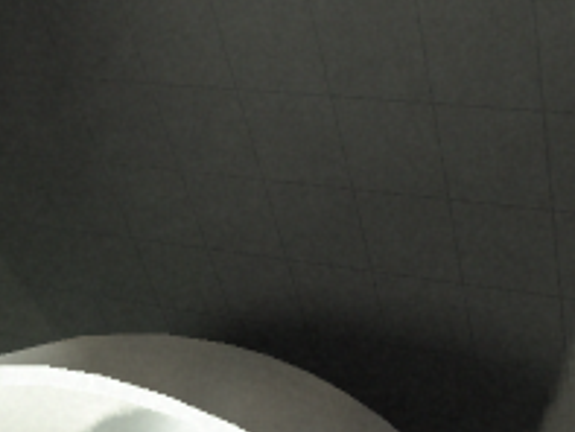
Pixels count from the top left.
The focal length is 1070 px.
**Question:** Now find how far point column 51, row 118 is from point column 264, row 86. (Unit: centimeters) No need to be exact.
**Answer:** 3 centimeters.

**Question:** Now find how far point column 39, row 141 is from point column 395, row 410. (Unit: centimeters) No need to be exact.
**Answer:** 6 centimeters.

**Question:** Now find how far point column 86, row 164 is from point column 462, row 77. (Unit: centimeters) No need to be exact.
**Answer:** 6 centimeters.

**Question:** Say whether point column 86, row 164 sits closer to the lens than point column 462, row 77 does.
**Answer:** No.

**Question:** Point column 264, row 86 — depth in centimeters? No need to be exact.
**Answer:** 12 centimeters.

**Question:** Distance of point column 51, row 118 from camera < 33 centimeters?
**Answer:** Yes.

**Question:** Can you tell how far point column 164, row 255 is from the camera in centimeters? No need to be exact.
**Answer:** 14 centimeters.

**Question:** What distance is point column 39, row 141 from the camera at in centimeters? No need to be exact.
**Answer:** 14 centimeters.

